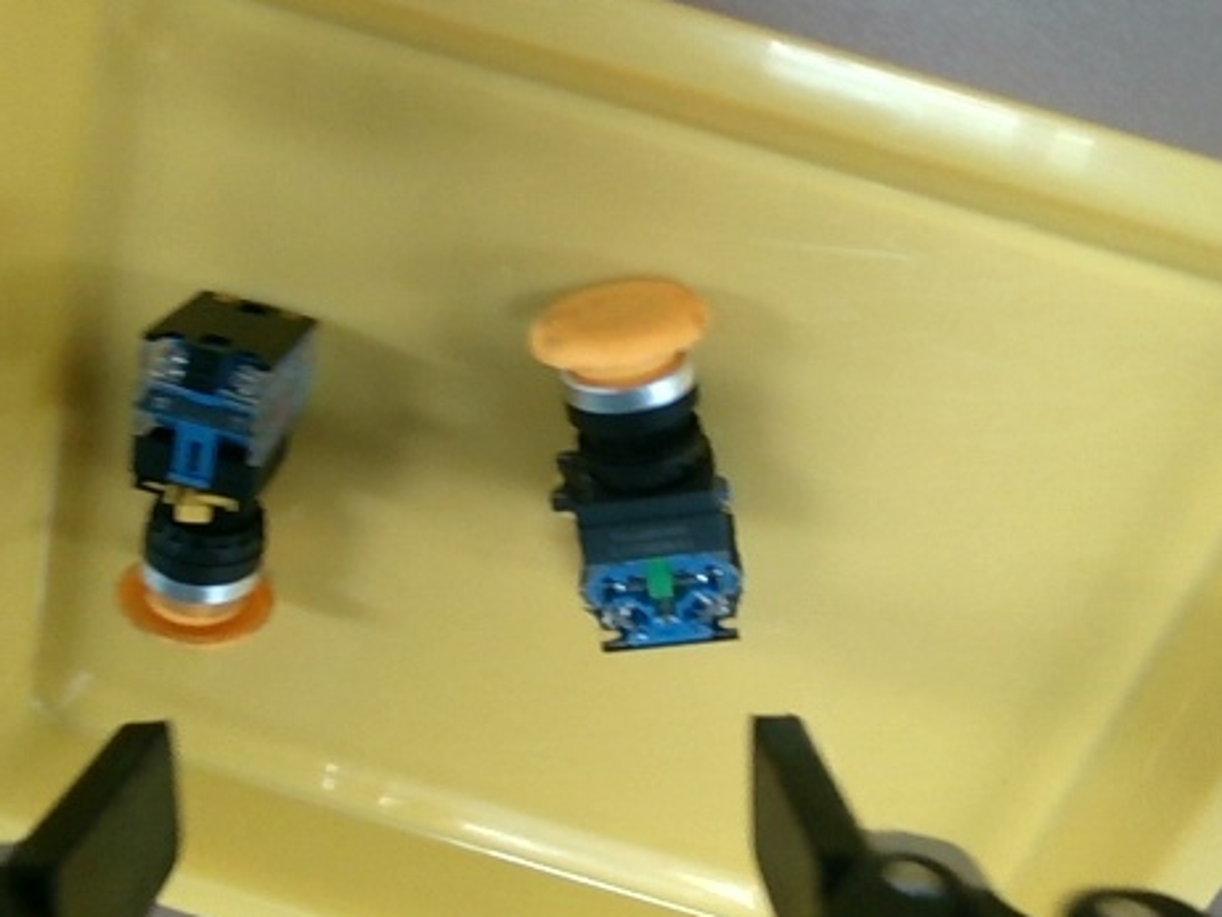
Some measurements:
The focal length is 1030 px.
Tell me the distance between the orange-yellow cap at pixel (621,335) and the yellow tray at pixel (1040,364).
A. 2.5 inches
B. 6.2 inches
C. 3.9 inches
C.
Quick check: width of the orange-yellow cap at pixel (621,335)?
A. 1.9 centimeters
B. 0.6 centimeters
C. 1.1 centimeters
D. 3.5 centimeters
D.
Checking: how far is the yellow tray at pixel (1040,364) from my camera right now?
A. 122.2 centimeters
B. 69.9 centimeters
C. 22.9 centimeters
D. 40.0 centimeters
C.
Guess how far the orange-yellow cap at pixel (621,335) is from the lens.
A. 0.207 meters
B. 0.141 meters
A.
